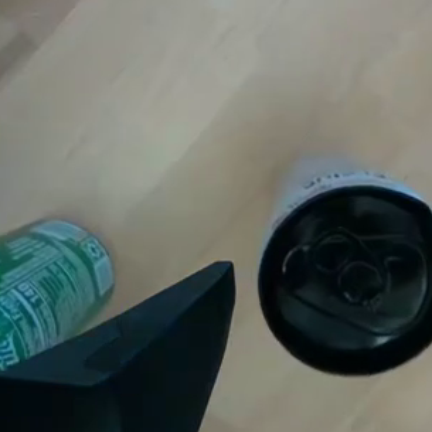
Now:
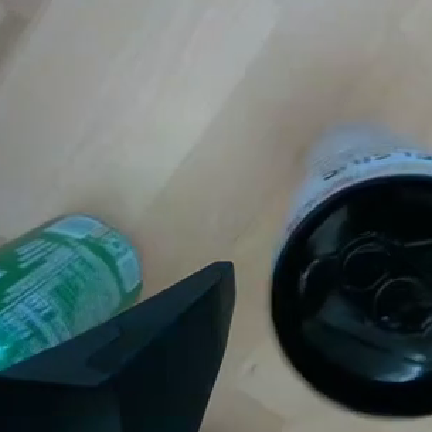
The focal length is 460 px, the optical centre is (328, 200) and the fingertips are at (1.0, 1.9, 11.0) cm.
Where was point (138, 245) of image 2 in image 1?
[113, 252]
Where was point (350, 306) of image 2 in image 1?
[319, 283]
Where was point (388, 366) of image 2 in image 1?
[346, 334]
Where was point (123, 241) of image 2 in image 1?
[100, 247]
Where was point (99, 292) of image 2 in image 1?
[79, 288]
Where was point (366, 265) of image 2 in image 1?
[333, 252]
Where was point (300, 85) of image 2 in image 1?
[274, 118]
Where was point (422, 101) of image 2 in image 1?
[380, 139]
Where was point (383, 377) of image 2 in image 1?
[342, 343]
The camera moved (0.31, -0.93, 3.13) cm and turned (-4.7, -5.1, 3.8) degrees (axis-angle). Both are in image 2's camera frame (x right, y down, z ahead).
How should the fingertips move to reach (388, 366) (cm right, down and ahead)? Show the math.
Match in image 1: (346, 334)
Lens distortion: small
Without the rotation = (346, 334) rotated by (4.7, 5.1, -3.8) degrees = (394, 292)
Disparity in y = 292 - 366 = -74 px
Pixels from centre = 292 - 200 = 92 px
Depth = (focal length × move down - pixels from centre × move ahead) / disparity = (460 × (-0.93) - 92 × 3.13) / (-74) = (-427.8 - 287.96) / (-74) = -715.76 / (-74) = 9.7 cm
Right of the camera = (x - centre x) × depth / focal length = (388 - 328) × 9.7 / 460 = 1.3 cm
Down from the camera = (y - centre y) × depth / focal length = (366 - 200) × 9.7 / 460 = 3.5 cm
From the fingertips = (right, down, depth) - fingertips = (1.3, 3.5, 9.7) - (1.0, 1.9, 11.0) = (0.3, 1.6, -1.3) cm
Would closing now pinch that exact spot? maybe
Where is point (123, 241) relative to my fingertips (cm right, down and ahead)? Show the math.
Match in image 1: (100, 247)
Lens distortion: small
Without the rotation = (100, 247) rotated by (4.7, 5.1, -3.8) degrees = (152, 221)
Disparity in x = 152 - 123 = 29 px
Pixels from centre = 152 - 328 = -176 px
Depth = (focal length × move right - pixels from centre × move ahead) / disparity = (460 × 0.31 - (-176) × 3.13) / 29 = (142.6 - (-550.88)) / 29 = 693.48 / 29 = 23.9 cm
Right of the camera = (x - centre x) × depth / focal length = (123 - 328) × 23.9 / 460 = -10.7 cm
Down from the camera = (y - centre y) × depth / focal length = (241 - 200) × 23.9 / 460 = 2.1 cm
From the fingertips = (right, down, depth) - fingertips = (-10.7, 2.1, 23.9) - (1.0, 1.9, 11.0) = (-11.7, 0.2, 12.9) cm
Would closing now pinch that exact spot? no
